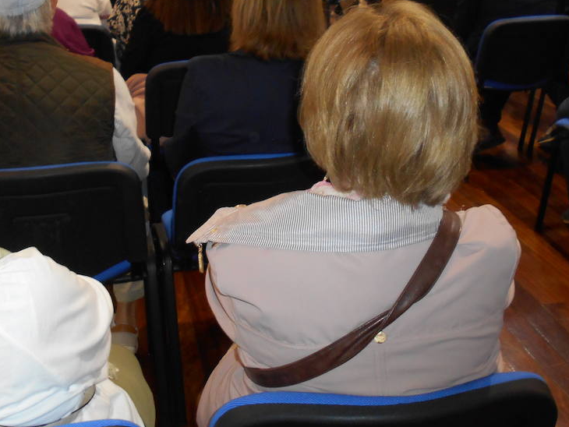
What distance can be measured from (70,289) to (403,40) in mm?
586

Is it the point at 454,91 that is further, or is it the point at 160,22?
the point at 160,22

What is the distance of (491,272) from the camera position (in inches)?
43.3

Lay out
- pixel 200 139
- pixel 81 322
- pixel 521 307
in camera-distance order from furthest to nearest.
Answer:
pixel 521 307, pixel 200 139, pixel 81 322

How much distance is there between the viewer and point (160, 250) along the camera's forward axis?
2061 millimetres

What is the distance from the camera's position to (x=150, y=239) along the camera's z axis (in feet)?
6.99

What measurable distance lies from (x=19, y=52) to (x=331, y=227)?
124 cm

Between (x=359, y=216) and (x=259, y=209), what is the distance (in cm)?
17

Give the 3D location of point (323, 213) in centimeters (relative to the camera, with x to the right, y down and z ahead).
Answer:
(6, 0, 109)

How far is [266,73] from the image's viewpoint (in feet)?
7.04

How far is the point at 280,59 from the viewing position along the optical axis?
7.10 feet

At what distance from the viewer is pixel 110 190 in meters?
1.78

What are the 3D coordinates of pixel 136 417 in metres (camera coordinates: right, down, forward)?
(-0.24, 0.34, 1.26)

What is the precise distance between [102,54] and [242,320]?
2.51m

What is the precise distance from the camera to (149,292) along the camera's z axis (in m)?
1.98

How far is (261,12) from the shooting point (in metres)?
2.14

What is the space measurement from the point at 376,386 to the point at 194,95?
1.25 metres

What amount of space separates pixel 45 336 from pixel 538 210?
8.94 feet

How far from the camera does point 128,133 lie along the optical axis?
2.10 m

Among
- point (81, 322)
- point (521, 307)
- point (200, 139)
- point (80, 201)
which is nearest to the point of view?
point (81, 322)

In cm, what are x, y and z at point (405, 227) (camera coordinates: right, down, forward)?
(17, 2, 109)
